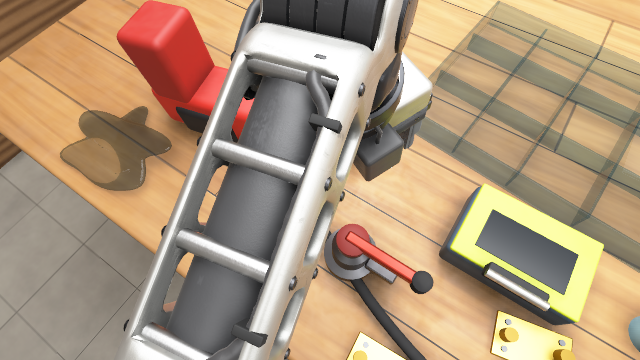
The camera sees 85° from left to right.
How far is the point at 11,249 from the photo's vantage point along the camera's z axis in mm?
1342

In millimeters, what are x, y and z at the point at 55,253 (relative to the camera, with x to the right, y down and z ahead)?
(-1012, 281, 1329)

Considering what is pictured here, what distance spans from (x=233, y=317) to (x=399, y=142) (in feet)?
0.519

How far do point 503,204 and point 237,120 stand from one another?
41.9 centimetres

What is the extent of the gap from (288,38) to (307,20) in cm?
1.2

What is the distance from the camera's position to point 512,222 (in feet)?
1.597

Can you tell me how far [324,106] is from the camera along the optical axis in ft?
0.418

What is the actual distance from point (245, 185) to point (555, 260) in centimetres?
48.5

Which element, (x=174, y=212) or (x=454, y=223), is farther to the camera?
(x=454, y=223)

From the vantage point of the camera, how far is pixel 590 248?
469 millimetres

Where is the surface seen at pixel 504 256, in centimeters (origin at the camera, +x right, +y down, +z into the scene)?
(24.8, 10.3, 46.6)

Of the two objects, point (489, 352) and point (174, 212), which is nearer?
point (174, 212)

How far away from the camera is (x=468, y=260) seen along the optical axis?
478 millimetres

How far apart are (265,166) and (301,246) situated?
0.033 m

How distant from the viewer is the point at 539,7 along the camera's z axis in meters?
0.767

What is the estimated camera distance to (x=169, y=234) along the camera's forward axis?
0.130 m

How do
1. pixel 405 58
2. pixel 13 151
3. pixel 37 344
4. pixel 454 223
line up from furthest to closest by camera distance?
1. pixel 13 151
2. pixel 37 344
3. pixel 454 223
4. pixel 405 58

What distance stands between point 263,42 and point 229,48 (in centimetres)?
66.6

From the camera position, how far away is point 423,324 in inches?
19.26

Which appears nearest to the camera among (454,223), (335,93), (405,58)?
(335,93)

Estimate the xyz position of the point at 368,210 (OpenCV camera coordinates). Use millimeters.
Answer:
(79, 50, 568)

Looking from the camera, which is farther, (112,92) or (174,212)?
(112,92)

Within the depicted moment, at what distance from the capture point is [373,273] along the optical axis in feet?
1.618
